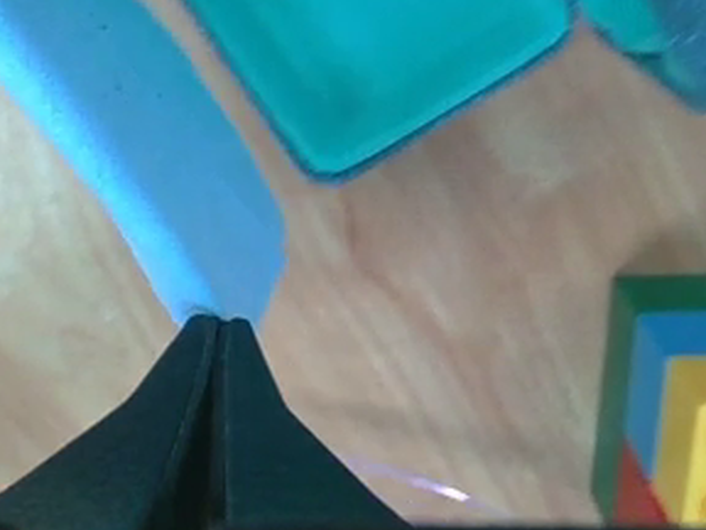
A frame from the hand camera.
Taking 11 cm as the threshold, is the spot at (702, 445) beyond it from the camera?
yes
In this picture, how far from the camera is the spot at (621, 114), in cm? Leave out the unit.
24.4
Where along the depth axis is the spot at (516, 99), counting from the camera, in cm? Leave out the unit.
24.1
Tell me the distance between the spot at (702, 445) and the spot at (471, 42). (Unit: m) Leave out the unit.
0.093
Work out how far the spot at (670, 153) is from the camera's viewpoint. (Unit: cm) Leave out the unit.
24.9
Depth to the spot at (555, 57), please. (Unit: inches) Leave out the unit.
9.3
